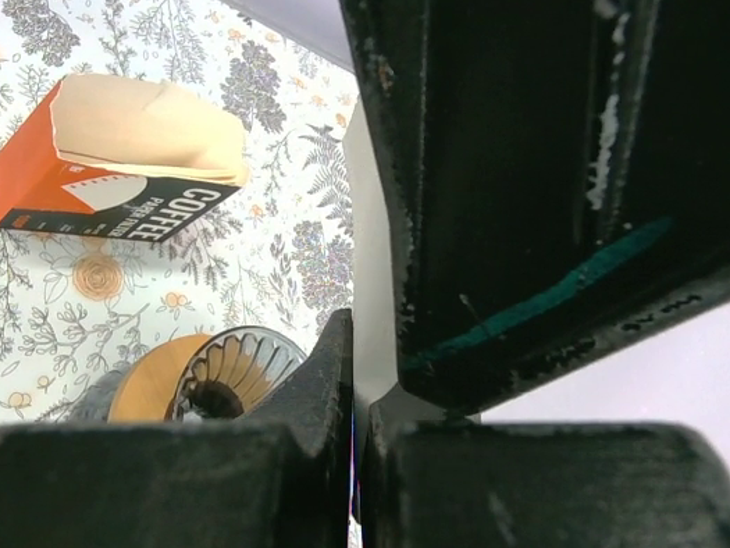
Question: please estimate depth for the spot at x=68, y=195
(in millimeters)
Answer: Close to 358 mm.

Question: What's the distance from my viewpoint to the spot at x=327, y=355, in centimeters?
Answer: 11.1 cm, roughly.

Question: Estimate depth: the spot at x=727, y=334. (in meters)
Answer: Somewhere near 0.543 m.

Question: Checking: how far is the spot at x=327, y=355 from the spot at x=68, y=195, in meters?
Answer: About 0.319 m apart.

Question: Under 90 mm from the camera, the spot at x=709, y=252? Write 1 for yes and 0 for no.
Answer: 1

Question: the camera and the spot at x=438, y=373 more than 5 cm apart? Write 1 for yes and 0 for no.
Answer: 1

